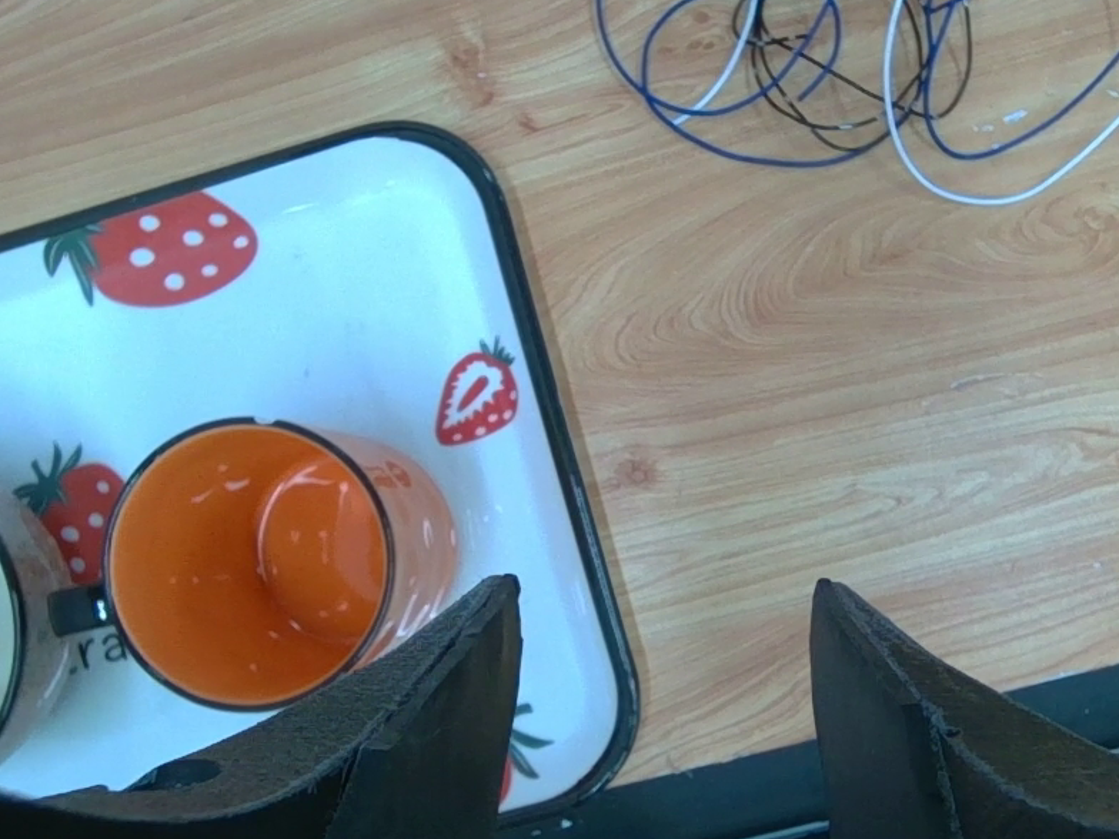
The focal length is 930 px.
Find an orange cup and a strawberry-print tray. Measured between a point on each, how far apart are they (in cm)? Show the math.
Orange cup: at (279, 540), depth ~ 35.1 cm
Strawberry-print tray: at (297, 290), depth ~ 35.8 cm
Offset across the image ~ 9.7 cm
Depth offset = 35.8 - 35.1 = 0.7 cm
Total distance = sqrt(offset across the image**2 + depth offset**2) = sqrt(9.7**2 + 0.7**2) = 9.7 cm
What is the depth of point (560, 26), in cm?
35.7
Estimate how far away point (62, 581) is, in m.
0.326
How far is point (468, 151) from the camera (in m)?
0.343
